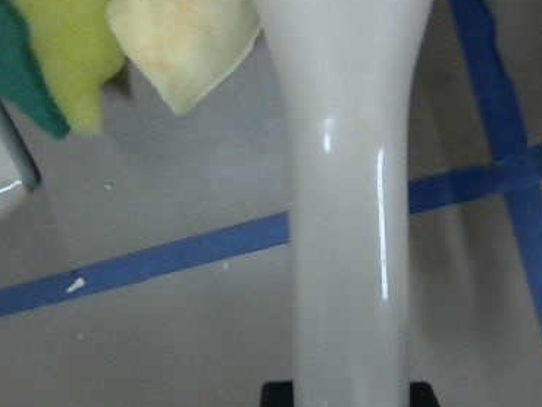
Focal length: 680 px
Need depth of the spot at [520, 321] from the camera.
19.8 cm
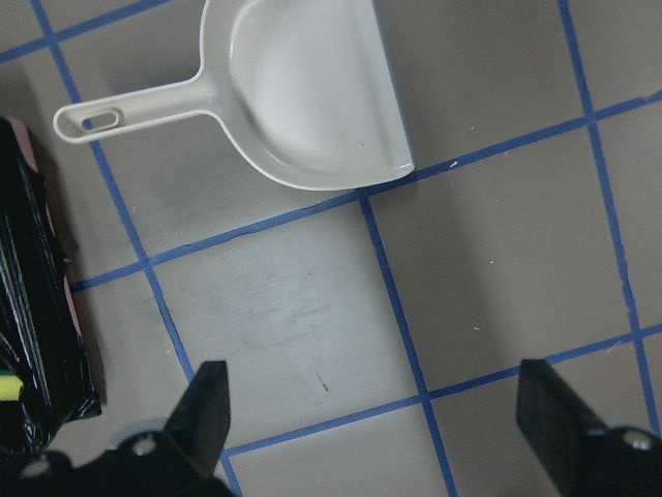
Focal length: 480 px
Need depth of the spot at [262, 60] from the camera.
46.5 cm
